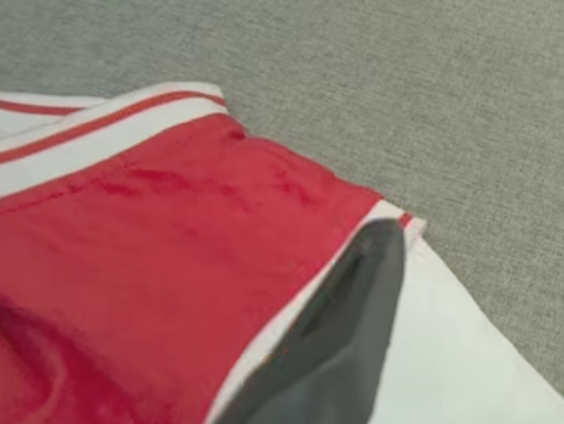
1. depth from camera for the point at (560, 229)
Give it in mm. Just the number.
218
2. How much distance separates the camera from the point at (228, 176)? Give it in mm. Just the number.
226
3. The point at (247, 137) nearer to the lens than the point at (379, 288)? (Y/N)
N
4. Please report the distance between the lens and the point at (316, 398). Give it in mm. Just the number.
81
5. I want to know how far the point at (127, 227) is from the camera. Give it in mm. Just the number.
219
6. How far apart are the point at (247, 137) and the point at (560, 229) in real space, point to point? Give it in mm. Just the number.
105
